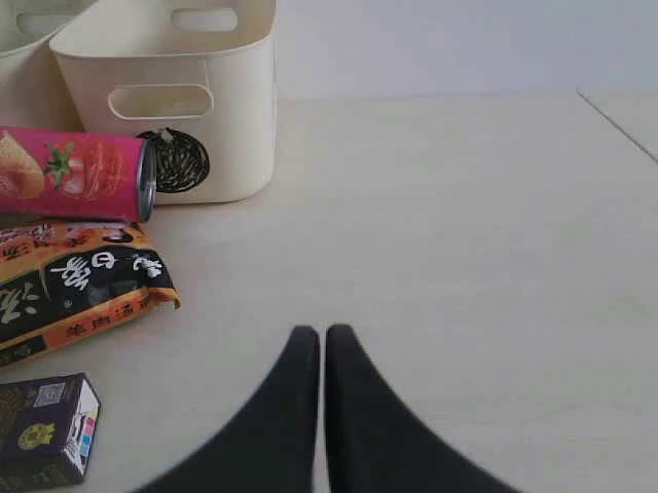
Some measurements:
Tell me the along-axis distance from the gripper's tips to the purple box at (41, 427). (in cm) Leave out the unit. 10.6
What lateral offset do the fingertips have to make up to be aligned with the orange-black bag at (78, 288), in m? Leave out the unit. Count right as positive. -0.155
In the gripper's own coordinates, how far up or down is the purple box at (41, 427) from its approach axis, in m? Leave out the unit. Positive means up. -0.114
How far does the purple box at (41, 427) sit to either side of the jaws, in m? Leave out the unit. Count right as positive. -0.142
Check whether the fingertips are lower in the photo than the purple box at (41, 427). no
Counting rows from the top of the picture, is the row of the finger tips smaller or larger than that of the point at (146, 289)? larger
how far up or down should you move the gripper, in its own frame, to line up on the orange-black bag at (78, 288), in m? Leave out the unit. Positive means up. -0.079
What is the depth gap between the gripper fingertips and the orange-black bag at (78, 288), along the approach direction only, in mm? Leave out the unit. 190
